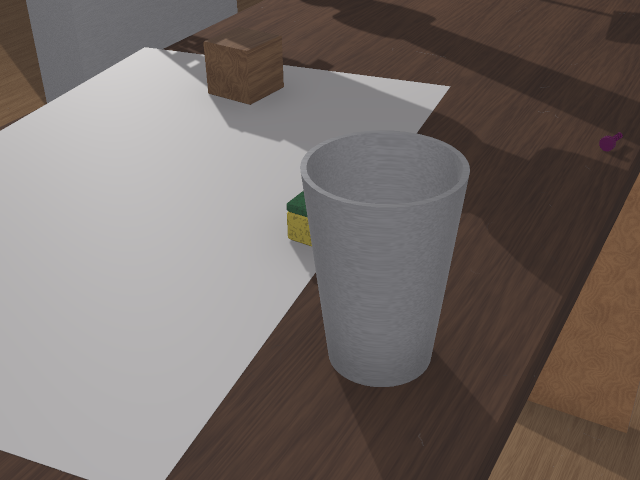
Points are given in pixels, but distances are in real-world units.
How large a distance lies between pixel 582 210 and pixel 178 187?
29.4cm

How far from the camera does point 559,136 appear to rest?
2.251 ft

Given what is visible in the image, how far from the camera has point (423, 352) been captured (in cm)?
42.8

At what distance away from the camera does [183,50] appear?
884 millimetres

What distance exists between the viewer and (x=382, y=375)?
0.43 m

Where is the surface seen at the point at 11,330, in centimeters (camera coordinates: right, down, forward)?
(-17.8, 5.2, 47.8)

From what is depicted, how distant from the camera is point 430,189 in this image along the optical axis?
0.43 metres

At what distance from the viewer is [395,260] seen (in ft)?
1.25

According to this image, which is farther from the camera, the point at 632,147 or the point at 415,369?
the point at 632,147

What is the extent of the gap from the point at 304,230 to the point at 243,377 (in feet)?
0.43

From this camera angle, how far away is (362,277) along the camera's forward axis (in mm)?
388

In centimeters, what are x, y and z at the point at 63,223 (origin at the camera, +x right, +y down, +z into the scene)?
(-17.9, -1.2, 58.0)

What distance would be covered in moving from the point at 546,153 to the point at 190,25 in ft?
8.67

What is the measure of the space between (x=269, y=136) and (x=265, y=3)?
1.282ft

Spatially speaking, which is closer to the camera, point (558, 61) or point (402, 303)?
point (402, 303)

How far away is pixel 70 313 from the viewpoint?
491 millimetres

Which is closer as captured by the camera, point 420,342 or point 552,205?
point 420,342
